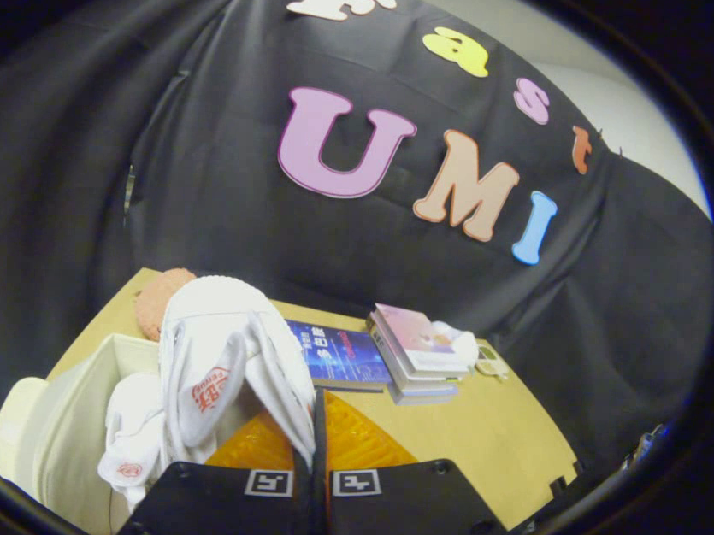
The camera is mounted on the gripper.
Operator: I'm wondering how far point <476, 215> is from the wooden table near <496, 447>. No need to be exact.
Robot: approx. 74 centimetres
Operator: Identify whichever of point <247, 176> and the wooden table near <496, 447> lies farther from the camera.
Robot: point <247, 176>
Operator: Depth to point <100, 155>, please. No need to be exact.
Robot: approx. 36 centimetres
